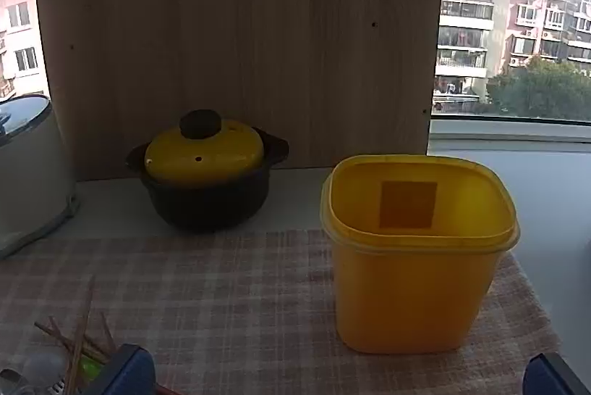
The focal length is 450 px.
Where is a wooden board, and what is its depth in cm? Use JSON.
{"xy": [281, 1], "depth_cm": 51.2}
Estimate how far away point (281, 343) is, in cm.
38.9
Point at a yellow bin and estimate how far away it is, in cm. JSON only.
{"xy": [422, 302], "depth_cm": 33.0}
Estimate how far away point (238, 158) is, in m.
0.485
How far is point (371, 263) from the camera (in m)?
0.304
